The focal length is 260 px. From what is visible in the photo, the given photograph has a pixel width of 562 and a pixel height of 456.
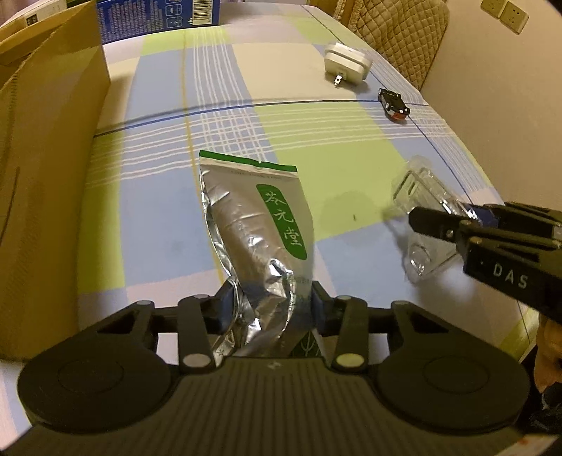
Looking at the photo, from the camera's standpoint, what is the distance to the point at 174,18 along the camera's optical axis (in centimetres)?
33.6

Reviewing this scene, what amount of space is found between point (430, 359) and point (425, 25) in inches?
37.25

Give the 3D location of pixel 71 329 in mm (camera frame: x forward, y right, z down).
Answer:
(125, -136, 72)

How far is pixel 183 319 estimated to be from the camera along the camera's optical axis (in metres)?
0.080

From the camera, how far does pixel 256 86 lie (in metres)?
0.290

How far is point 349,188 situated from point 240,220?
13.2cm

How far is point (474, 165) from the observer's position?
0.973ft

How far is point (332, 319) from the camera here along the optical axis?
0.095m

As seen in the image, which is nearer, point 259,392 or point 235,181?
point 259,392

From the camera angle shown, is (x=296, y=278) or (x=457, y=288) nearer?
(x=296, y=278)

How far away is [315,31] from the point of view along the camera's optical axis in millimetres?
424

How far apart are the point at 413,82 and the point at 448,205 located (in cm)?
86.2

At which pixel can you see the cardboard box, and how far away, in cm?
(53, 175), 13.3 cm

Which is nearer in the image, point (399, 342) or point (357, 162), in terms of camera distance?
point (399, 342)

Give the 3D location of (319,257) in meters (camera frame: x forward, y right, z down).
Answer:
(0.195, 0.034, 0.027)

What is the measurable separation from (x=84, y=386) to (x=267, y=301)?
9.1cm

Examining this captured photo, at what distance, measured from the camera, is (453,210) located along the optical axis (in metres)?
0.146

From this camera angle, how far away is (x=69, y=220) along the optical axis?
15.7 cm
